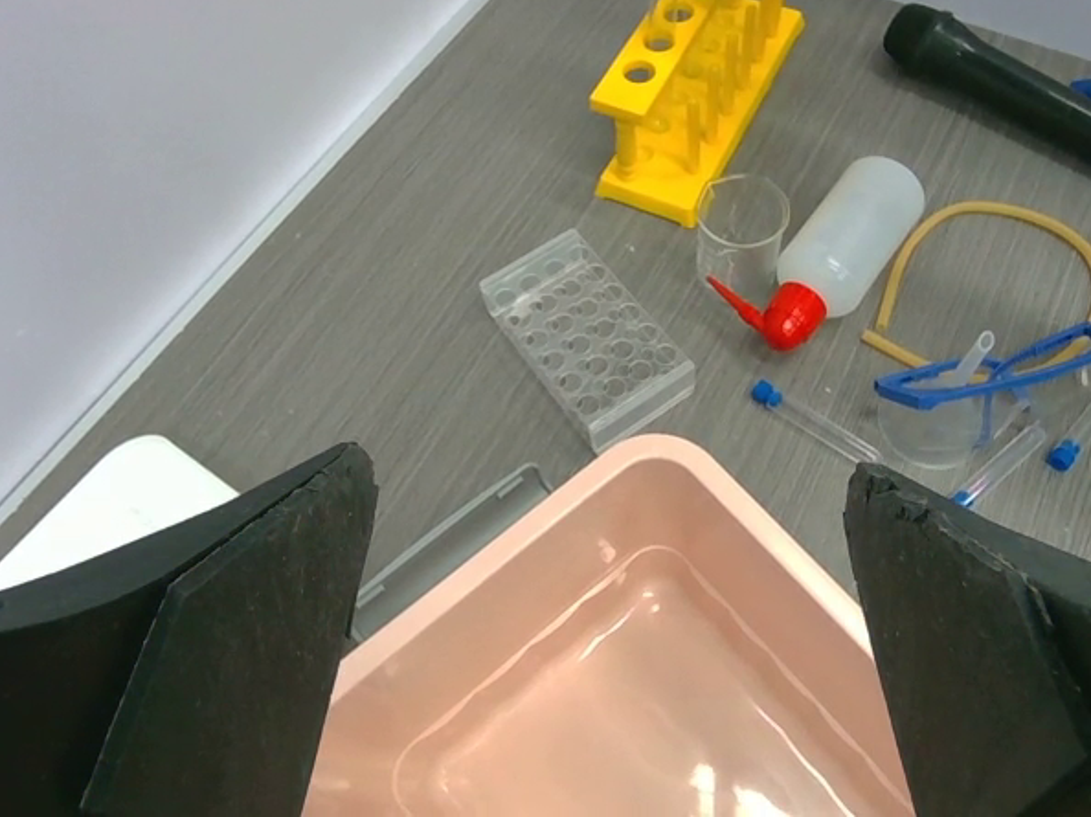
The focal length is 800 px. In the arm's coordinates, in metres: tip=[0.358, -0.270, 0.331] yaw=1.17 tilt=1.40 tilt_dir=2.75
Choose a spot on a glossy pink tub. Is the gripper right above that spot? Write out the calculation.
Glossy pink tub: pixel (627, 674)
Where the gripper would land: (662, 707)
Gap right in the picture ≈ -0.019 m
Gap up in the picture ≈ 0.016 m
Picture right, in the arm's axes = (cos(yaw), sin(yaw)) = (cos(1.17), sin(1.17)) = (0.390, 0.921)
Picture up, in the arm's axes = (-sin(yaw), cos(yaw)) = (-0.921, 0.390)
Move = gap right × picture right + gap up × picture up = -0.019 × (0.390, 0.921) + 0.016 × (-0.921, 0.390) = (-0.022, -0.011) m
Goal = tip + move = (0.358, -0.270) + (-0.022, -0.011) = (0.336, -0.281) m
Length of the move = √((-0.022)² + (-0.011)²) = 0.025 m
Lined up (within 0.02 m)? 0.025 ≥ 0.02, so no
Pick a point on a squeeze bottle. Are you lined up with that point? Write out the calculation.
Squeeze bottle: pixel (843, 246)
Where the gripper would land: (662, 707)
Gap right in the picture ≈ 0.123 m
Gap up in the picture ≈ 0.259 m
Picture right, in the arm's axes = (cos(yaw), sin(yaw)) = (cos(1.17), sin(1.17)) = (0.390, 0.921)
Picture up, in the arm's axes = (-sin(yaw), cos(yaw)) = (-0.921, 0.390)
Move = gap right × picture right + gap up × picture up = 0.123 × (0.390, 0.921) + 0.259 × (-0.921, 0.390) = (-0.191, 0.214) m
Goal = tip + move = (0.358, -0.270) + (-0.191, 0.214) = (0.167, -0.056) m
Length of the move = √((-0.191)² + 0.214²) = 0.287 m
Lined up (within 0.02 m)? 0.287 ≥ 0.02, so no
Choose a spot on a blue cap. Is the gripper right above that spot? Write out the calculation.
Blue cap: pixel (1064, 454)
Where the gripper would land: (662, 707)
Gap right in the picture ≈ 0.242 m
Gap up in the picture ≈ 0.134 m
Picture right, in the arm's axes = (cos(yaw), sin(yaw)) = (cos(1.17), sin(1.17)) = (0.390, 0.921)
Picture up, in the arm's axes = (-sin(yaw), cos(yaw)) = (-0.921, 0.390)
Move = gap right × picture right + gap up × picture up = 0.242 × (0.390, 0.921) + 0.134 × (-0.921, 0.390) = (-0.029, 0.275) m
Goal = tip + move = (0.358, -0.270) + (-0.029, 0.275) = (0.329, 0.005) m
Length of the move = √((-0.029)² + 0.275²) = 0.277 m
Lined up (within 0.02 m)? 0.277 ≥ 0.02, so no
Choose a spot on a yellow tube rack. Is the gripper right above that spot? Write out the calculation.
Yellow tube rack: pixel (680, 90)
Where the gripper would land: (662, 707)
Gap right in the picture ≈ 0.026 m
Gap up in the picture ≈ 0.380 m
Picture right, in the arm's axes = (cos(yaw), sin(yaw)) = (cos(1.17), sin(1.17)) = (0.390, 0.921)
Picture up, in the arm's axes = (-sin(yaw), cos(yaw)) = (-0.921, 0.390)
Move = gap right × picture right + gap up × picture up = 0.026 × (0.390, 0.921) + 0.380 × (-0.921, 0.390) = (-0.340, 0.172) m
Goal = tip + move = (0.358, -0.270) + (-0.340, 0.172) = (0.018, -0.098) m
Length of the move = √((-0.340)² + 0.172²) = 0.381 m
Lined up (within 0.02 m)? 0.381 ≥ 0.02, so no
